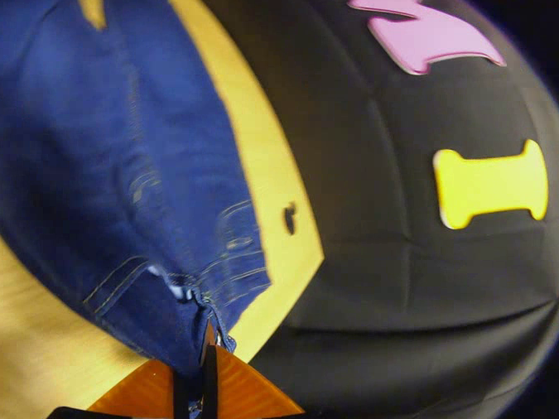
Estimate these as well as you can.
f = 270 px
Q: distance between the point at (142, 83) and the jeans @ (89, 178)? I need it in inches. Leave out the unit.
5.4
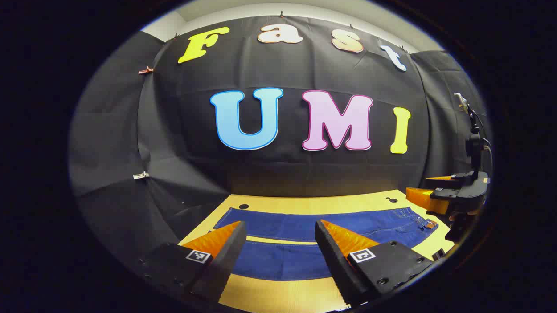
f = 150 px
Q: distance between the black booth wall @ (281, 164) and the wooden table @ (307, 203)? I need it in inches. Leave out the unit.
10.7
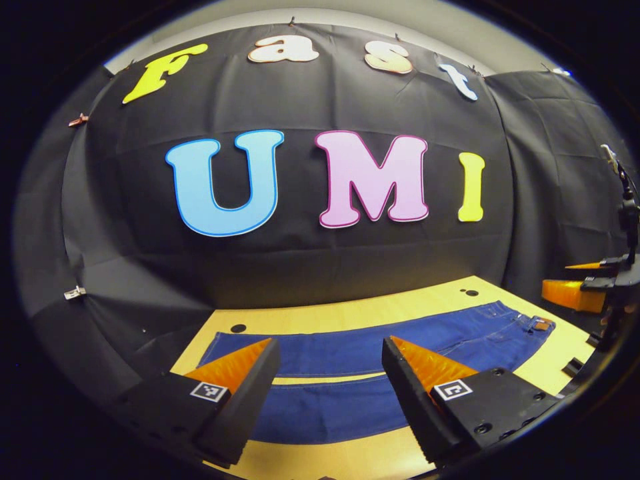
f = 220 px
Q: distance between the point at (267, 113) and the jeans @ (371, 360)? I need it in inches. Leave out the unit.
30.2
